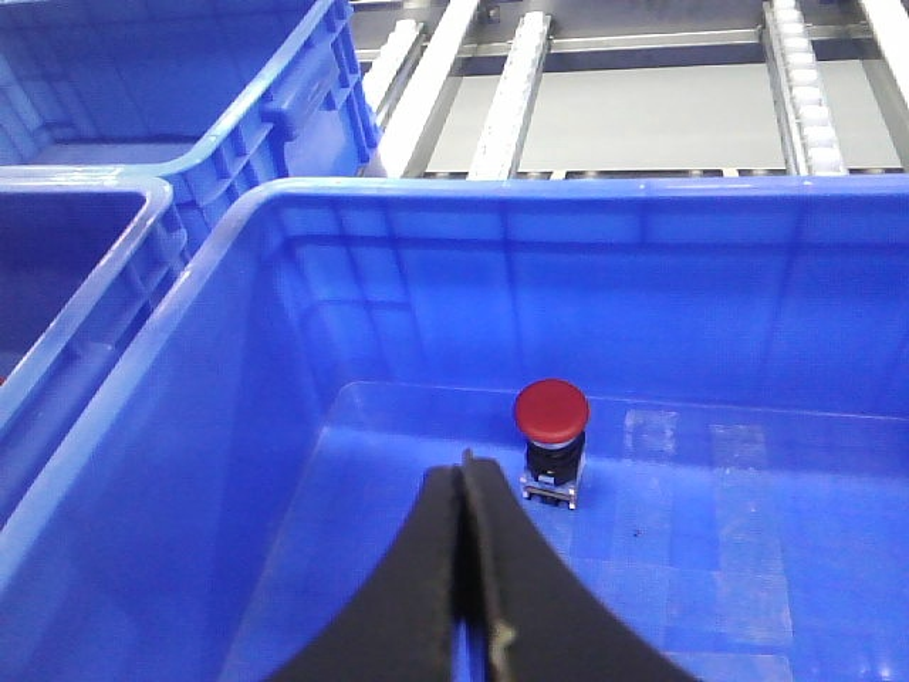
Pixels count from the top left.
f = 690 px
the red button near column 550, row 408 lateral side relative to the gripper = right
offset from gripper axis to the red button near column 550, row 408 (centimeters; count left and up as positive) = [-4.9, -9.2]
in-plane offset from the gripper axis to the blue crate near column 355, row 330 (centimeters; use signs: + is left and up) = [6.2, -8.6]
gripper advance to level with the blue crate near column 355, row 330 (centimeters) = 31.3
